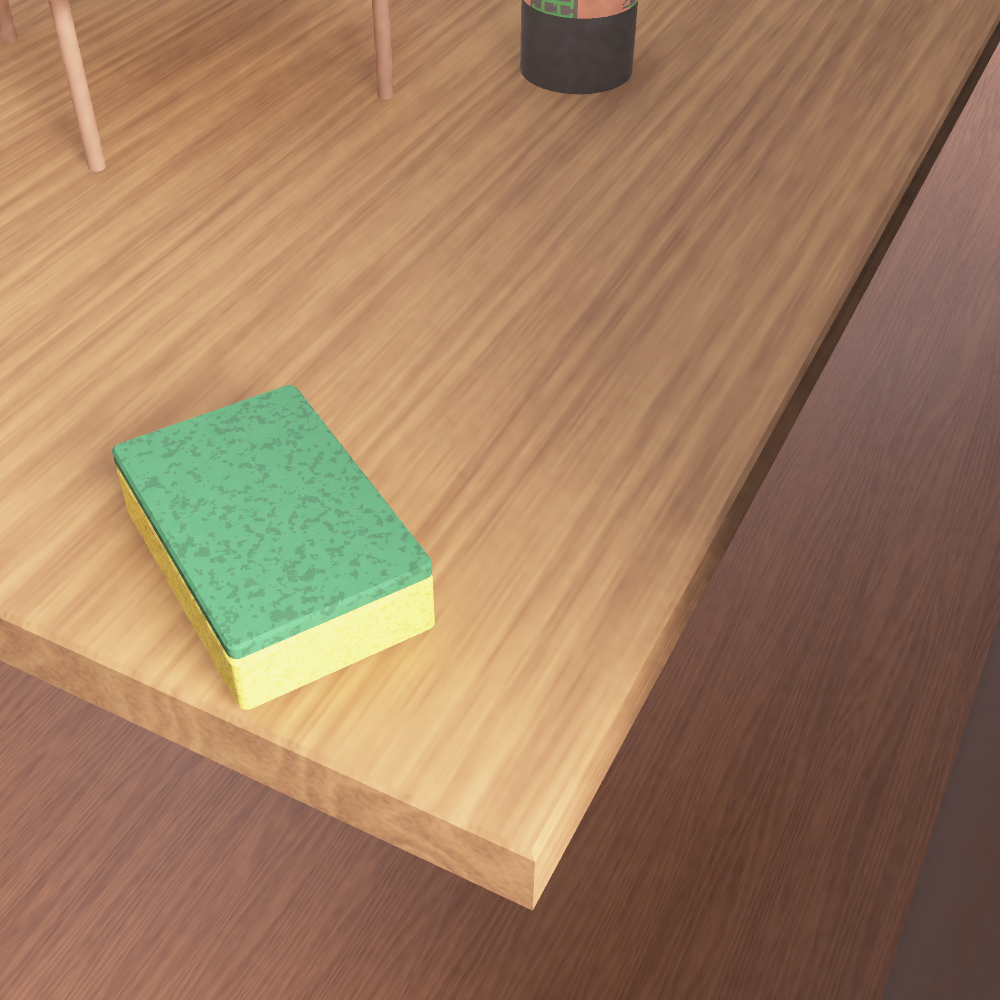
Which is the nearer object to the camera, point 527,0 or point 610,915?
point 527,0

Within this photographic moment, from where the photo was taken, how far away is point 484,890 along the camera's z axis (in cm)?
123.4

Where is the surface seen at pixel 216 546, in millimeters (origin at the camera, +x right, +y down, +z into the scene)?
(-85, 14, 388)

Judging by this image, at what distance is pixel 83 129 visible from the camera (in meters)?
0.593

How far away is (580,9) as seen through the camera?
637 millimetres

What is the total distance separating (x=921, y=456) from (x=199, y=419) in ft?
4.662

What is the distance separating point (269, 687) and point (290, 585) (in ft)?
0.100

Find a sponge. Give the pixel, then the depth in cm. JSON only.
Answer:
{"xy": [274, 543], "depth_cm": 38.9}

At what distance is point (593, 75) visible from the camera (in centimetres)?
66.1

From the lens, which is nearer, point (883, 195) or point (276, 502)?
point (276, 502)

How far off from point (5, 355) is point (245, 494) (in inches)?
6.34

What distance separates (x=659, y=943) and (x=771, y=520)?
59.2 centimetres

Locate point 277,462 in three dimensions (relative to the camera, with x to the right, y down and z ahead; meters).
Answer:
(-0.072, -0.012, 0.415)

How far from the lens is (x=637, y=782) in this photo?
1.324 metres

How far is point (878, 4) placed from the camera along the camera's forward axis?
752 mm

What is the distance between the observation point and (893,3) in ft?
2.472

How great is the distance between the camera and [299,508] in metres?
0.400
